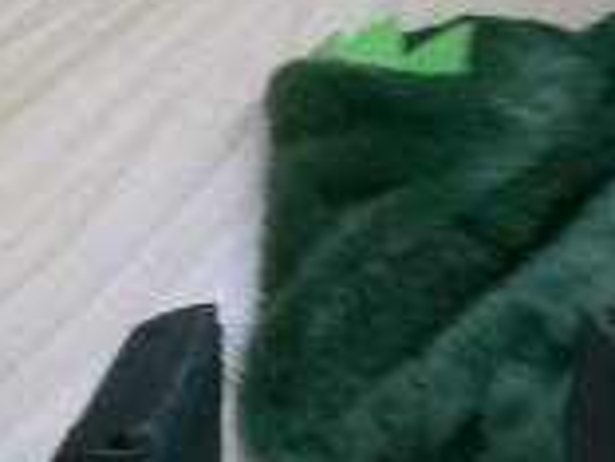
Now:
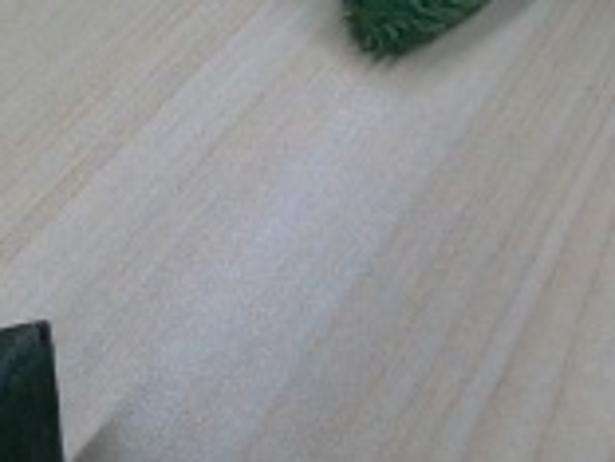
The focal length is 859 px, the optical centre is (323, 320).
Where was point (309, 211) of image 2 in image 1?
out of view
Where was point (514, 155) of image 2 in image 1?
out of view
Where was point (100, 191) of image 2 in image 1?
out of view
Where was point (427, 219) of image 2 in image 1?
out of view
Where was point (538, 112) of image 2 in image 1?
out of view
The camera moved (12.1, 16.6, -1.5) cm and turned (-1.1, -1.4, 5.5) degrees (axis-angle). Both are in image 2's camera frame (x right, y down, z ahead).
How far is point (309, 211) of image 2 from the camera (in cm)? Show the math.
Same point in image 1: out of view, so can't triangulate
Estimated depth ≈ 12.3 cm
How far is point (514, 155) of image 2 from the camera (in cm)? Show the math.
Same point in image 1: out of view, so can't triangulate
Estimated depth ≈ 12.8 cm
